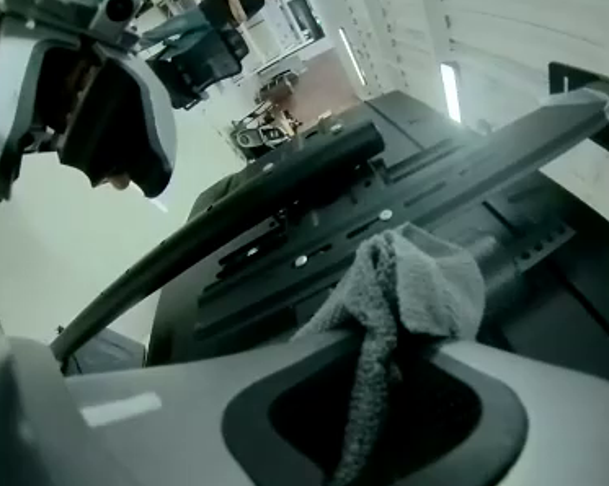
- Estimate the distance between the camera and the mounting bracket at column 342, row 222. I need it in centimeters. Leave out the unit.
= 24.0
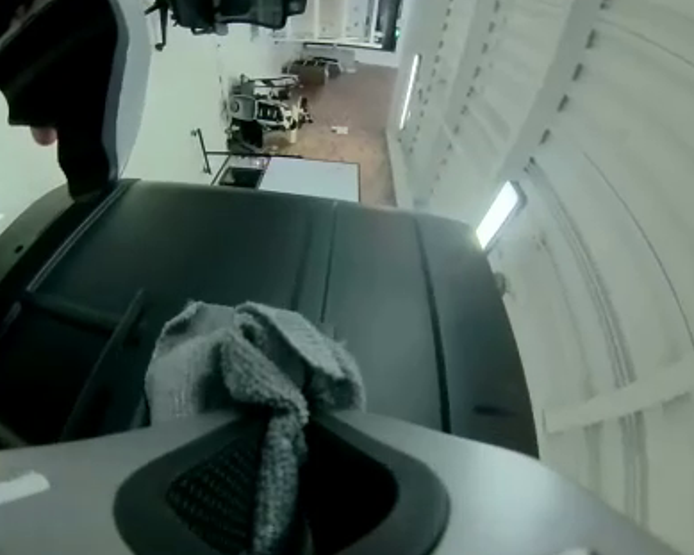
- Estimate the distance between the camera and the spot at column 193, row 165. I need it in centimeters. Leave out the unit.
= 238.0
